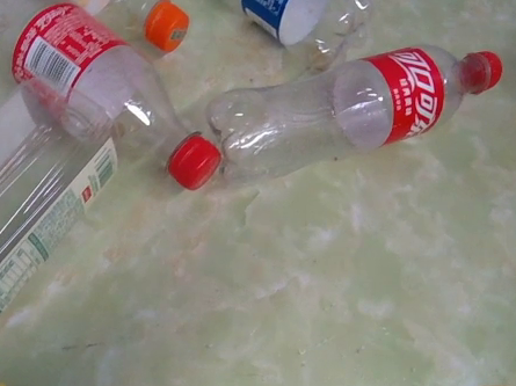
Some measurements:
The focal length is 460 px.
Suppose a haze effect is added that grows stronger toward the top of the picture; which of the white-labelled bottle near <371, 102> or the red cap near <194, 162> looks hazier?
the white-labelled bottle
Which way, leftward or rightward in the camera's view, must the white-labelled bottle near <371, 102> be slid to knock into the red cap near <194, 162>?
leftward
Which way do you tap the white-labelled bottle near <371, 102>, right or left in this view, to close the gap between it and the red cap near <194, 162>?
left
